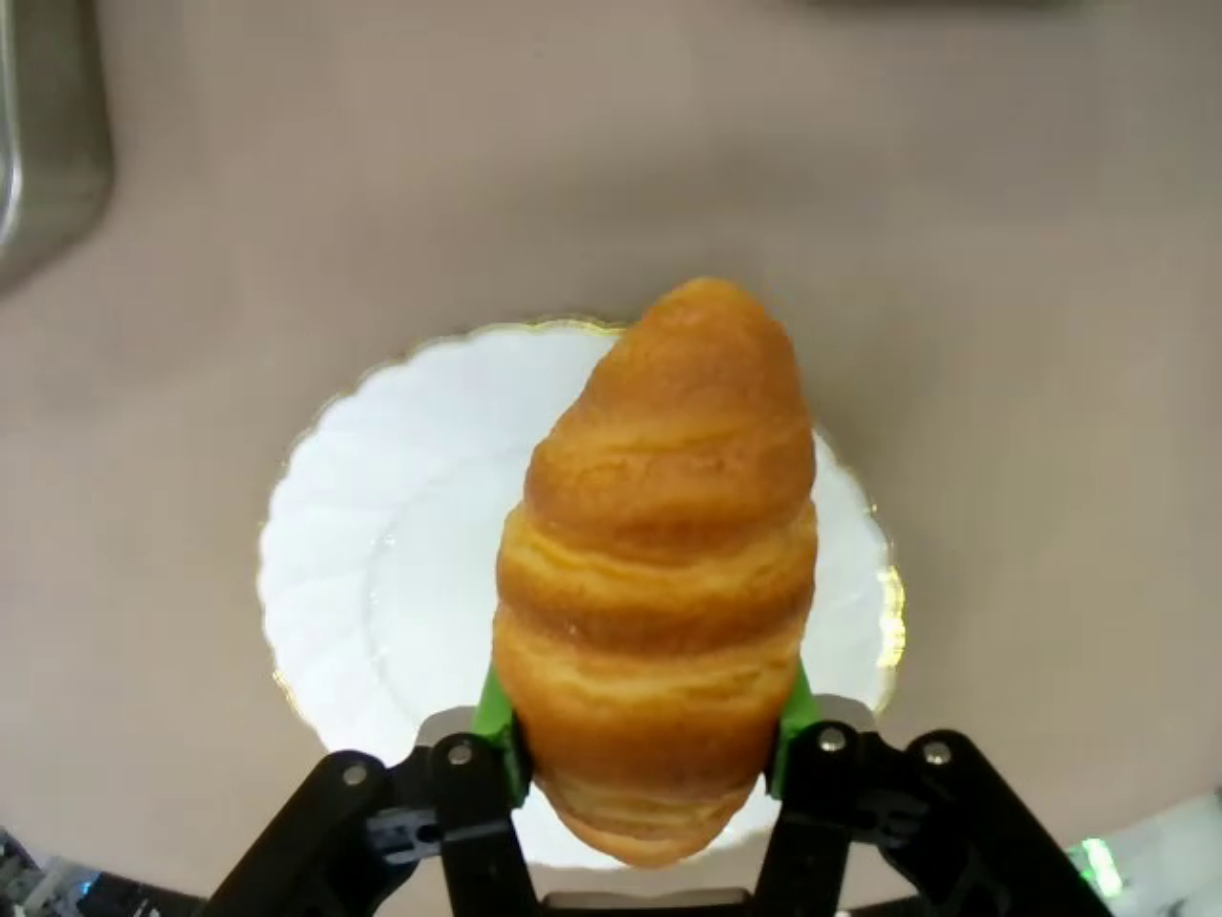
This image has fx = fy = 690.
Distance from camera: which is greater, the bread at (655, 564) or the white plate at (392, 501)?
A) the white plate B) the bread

A) the white plate

